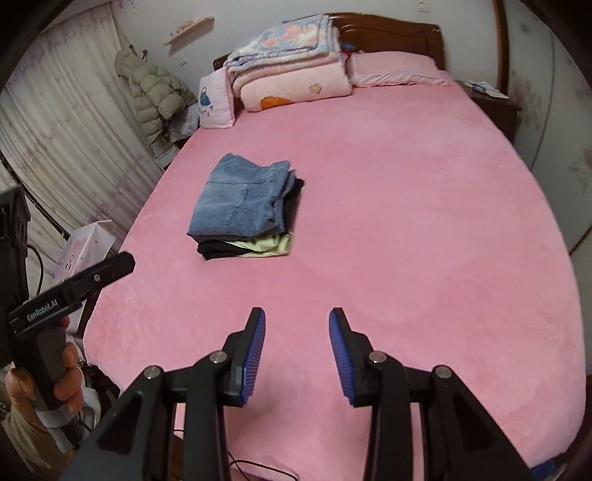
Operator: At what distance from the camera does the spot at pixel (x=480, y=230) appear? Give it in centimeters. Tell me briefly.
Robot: Along the camera's viewing axis, the spot at pixel (x=480, y=230) is 41.7 cm out.
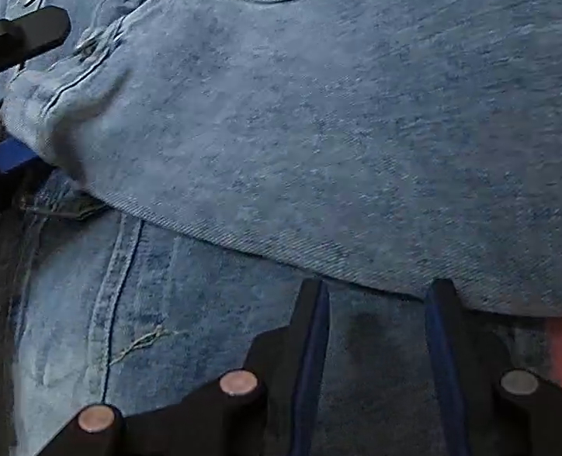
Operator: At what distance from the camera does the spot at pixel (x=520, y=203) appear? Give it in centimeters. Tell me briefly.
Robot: Along the camera's viewing axis, the spot at pixel (x=520, y=203) is 11.9 cm out.
